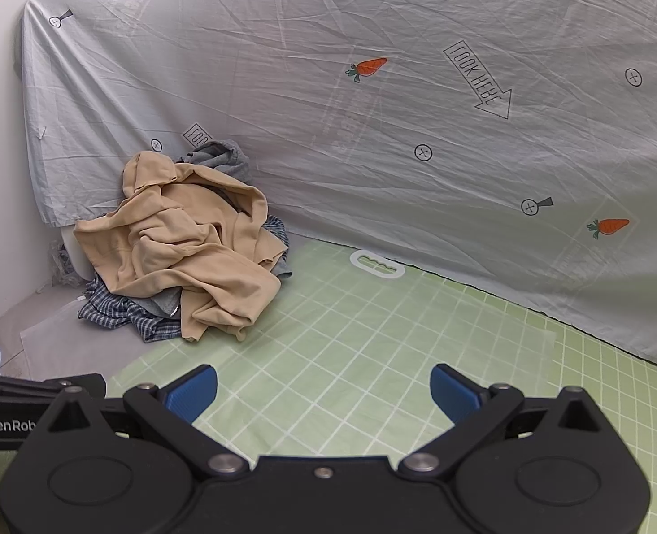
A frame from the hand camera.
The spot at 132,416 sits 0.07 m from the camera.
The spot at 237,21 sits 0.49 m from the camera.
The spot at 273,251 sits 0.51 m from the camera.
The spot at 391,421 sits 0.33 m from the camera.
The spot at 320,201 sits 0.61 m from the camera.
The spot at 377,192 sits 0.56 m from the camera.
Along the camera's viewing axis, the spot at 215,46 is 0.51 m out.
